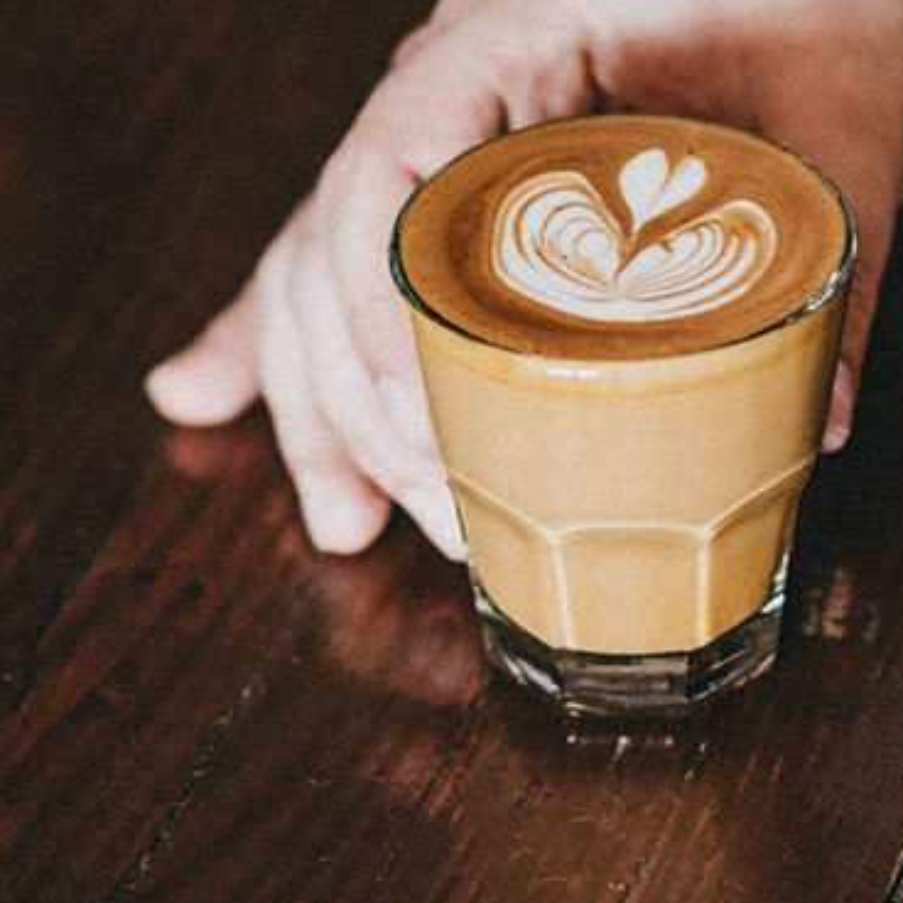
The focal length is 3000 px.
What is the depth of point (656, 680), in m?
0.507
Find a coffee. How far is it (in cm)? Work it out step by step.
Location: (629, 391)
Edges: (619, 116), (634, 705)
Span in the image = sqrt((634 - 619)**2 + (705 - 116)**2) = 589 px
Physical span ~ 9.3 cm
Depth = focal length * physical span / span in the image = 3000 * 9.3 / 589 = 47.4 cm
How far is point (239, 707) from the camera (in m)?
0.507
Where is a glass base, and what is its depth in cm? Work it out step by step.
Location: (634, 671)
Edges: (494, 663), (774, 658)
Span in the image = sqrt((774 - 494)**2 + (663 - 658)**2) = 280 px
Physical span ~ 4.7 cm
Depth = focal length * physical span / span in the image = 3000 * 4.7 / 280 = 50.4 cm
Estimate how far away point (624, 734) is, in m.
0.504
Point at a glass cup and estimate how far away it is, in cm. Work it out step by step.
Location: (631, 496)
Edges: (518, 678), (828, 182)
Span in the image = sqrt((828 - 518)**2 + (678 - 182)**2) = 585 px
Physical span ~ 9.2 cm
Depth = focal length * physical span / span in the image = 3000 * 9.2 / 585 = 47.2 cm
